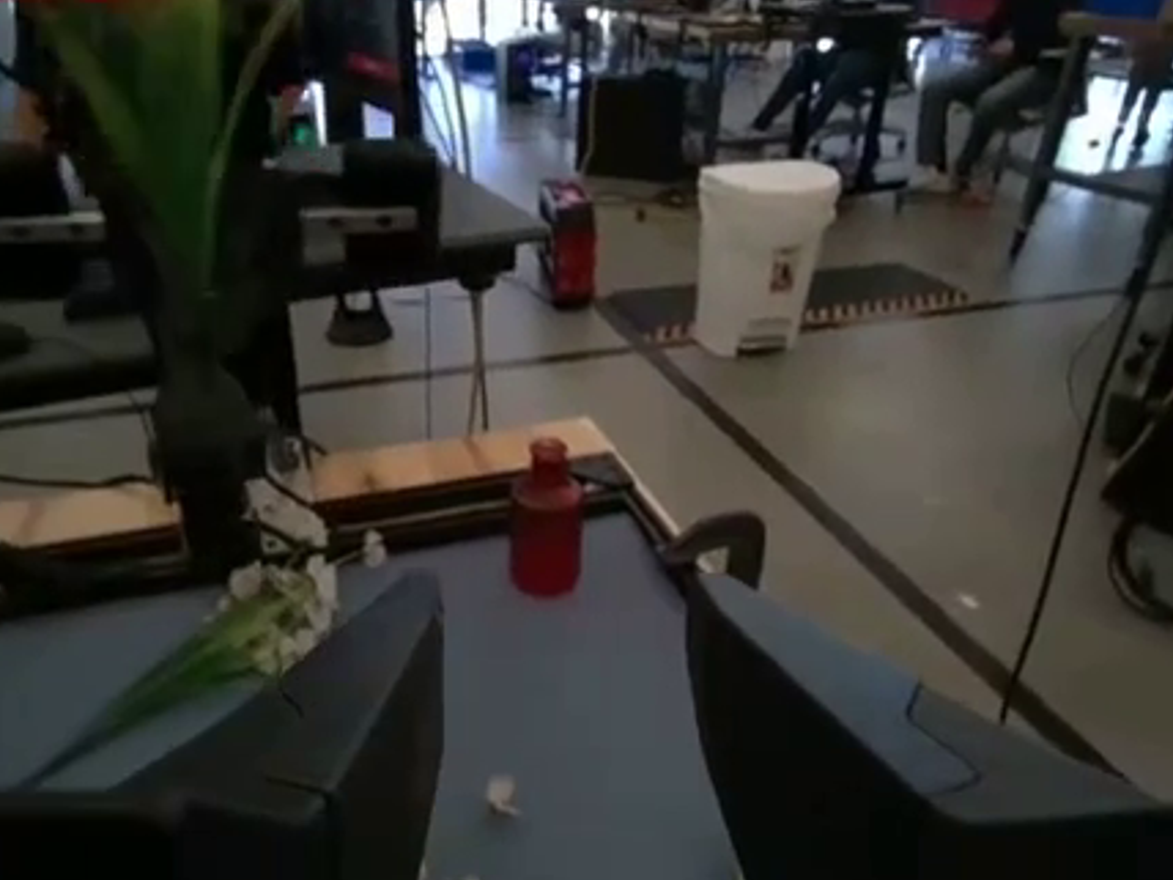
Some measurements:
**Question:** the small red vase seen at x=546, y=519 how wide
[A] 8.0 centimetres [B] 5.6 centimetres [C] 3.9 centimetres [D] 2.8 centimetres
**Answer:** [B] 5.6 centimetres

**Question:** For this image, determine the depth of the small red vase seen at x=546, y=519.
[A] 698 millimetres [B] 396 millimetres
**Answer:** [A] 698 millimetres

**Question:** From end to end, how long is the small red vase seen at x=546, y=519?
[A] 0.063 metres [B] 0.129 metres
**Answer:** [B] 0.129 metres

